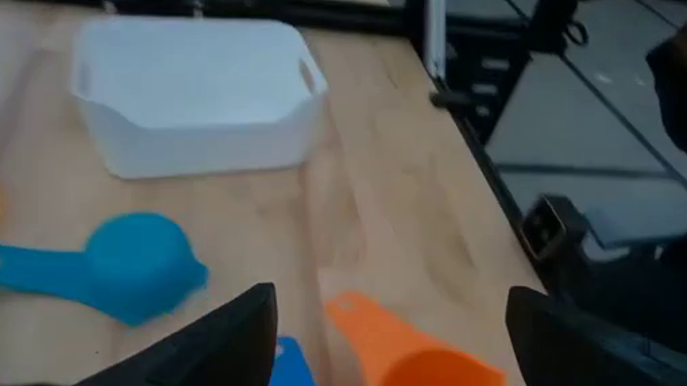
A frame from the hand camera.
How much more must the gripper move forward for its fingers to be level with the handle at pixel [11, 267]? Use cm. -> about 15.8 cm
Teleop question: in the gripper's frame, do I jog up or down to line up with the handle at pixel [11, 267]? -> down
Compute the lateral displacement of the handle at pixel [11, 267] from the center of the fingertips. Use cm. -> left: 23.6 cm
